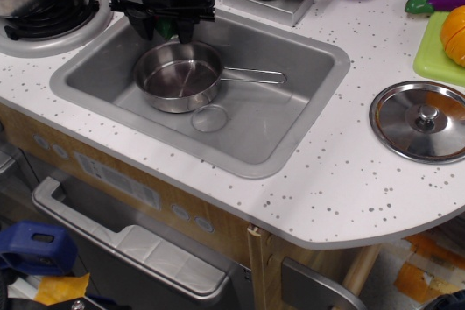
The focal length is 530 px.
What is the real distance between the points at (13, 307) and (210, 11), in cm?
31.7
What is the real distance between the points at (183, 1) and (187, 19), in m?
0.019
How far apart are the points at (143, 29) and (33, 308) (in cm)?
31.8
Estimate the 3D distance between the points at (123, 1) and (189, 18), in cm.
6.7
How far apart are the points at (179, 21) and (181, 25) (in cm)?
0.8
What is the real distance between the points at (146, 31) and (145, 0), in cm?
5.9
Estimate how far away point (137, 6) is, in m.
0.507
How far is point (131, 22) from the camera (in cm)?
51.4
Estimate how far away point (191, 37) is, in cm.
53.2
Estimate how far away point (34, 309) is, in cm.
25.6
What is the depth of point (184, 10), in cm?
50.3
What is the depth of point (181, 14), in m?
0.508
